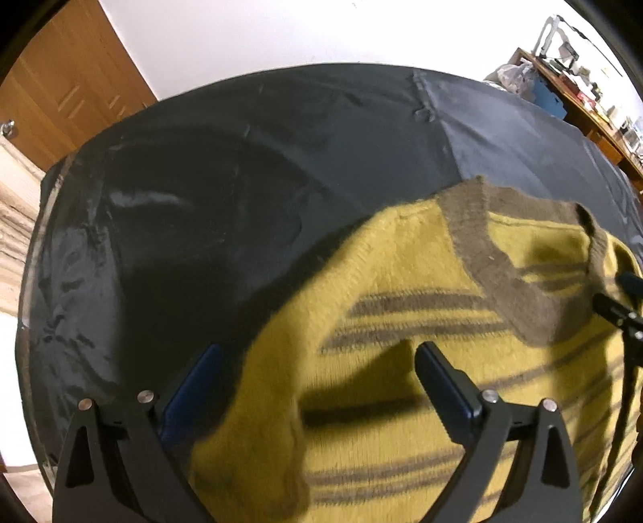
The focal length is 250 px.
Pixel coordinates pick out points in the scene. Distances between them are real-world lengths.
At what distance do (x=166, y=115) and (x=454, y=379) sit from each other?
13.33 inches

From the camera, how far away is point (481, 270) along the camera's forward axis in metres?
0.13

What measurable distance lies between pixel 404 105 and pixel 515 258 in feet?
0.56

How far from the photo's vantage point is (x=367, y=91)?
0.19 m

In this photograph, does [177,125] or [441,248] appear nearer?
[441,248]

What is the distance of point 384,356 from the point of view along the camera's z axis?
114mm

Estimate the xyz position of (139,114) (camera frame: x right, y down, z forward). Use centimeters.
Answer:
(-23.3, -20.7, 20.9)

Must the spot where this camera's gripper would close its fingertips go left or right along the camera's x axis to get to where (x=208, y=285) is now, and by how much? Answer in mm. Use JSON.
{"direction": "left", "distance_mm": 70}

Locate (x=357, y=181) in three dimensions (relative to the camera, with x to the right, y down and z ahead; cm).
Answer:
(2.8, -6.4, 16.5)

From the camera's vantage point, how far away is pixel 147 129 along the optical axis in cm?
19.9

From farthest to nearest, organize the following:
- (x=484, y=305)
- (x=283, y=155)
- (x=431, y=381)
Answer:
(x=283, y=155)
(x=484, y=305)
(x=431, y=381)

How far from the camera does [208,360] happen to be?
98mm

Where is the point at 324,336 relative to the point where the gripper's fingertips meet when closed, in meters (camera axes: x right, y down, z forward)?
(0.004, -0.004, -0.016)

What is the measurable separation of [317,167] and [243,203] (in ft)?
0.19

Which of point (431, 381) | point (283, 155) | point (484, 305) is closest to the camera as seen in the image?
point (431, 381)

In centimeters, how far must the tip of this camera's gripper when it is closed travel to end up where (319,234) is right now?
6.4

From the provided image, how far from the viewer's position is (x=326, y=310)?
0.382 feet

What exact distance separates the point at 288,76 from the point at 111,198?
0.743ft

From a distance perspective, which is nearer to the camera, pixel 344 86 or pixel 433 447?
pixel 433 447

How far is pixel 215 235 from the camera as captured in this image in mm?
160

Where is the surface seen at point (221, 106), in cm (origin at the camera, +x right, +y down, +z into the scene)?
(-9.8, -17.1, 19.7)

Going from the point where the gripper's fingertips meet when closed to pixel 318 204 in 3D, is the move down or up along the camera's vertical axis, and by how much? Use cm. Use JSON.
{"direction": "up", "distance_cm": 8.1}

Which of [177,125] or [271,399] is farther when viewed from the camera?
[177,125]

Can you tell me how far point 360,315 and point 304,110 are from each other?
18.3 cm

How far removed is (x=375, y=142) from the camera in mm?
174

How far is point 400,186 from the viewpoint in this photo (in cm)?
16.2
